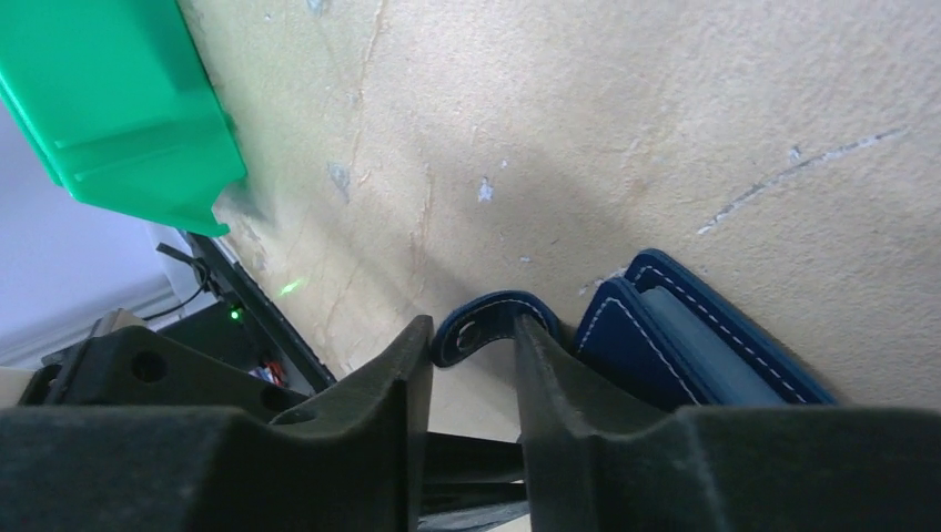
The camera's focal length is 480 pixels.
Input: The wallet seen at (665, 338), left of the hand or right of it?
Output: For alignment with the wallet seen at (665, 338), the direction of travel is right.
